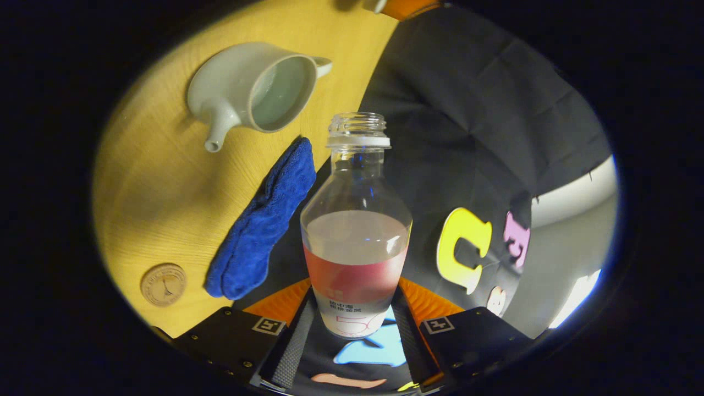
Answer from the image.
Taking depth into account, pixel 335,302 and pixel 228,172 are 7.3 inches apart.
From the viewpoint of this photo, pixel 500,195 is 22.1 inches away.
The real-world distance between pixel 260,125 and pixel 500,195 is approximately 33.0 inches.
